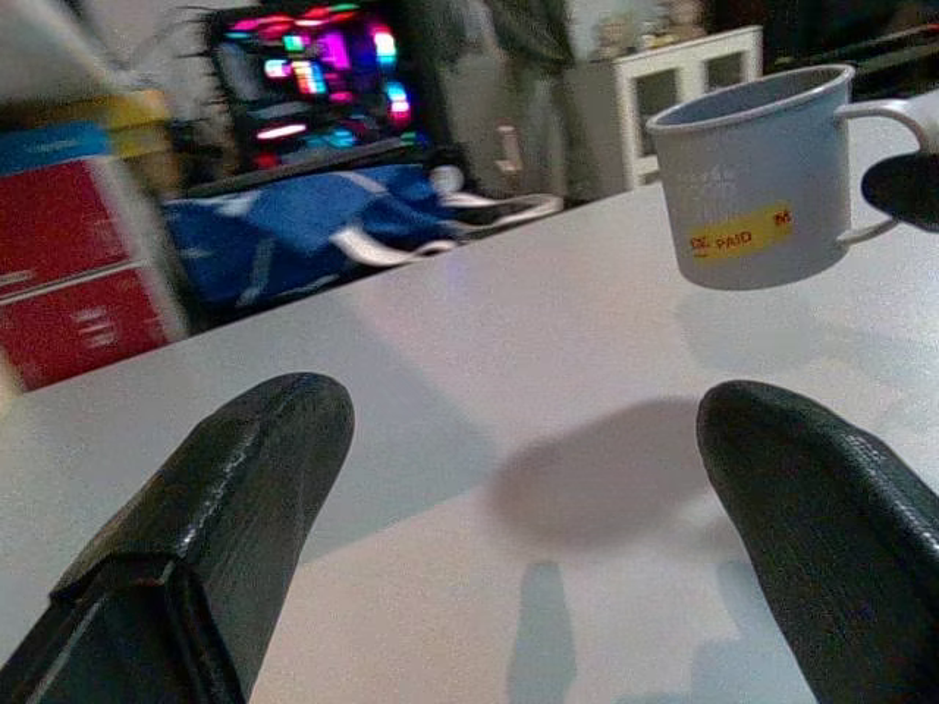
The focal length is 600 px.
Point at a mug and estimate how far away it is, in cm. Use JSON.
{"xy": [756, 176], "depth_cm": 25.6}
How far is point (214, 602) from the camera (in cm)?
6.1
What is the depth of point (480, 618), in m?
0.223
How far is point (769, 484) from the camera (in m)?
0.084
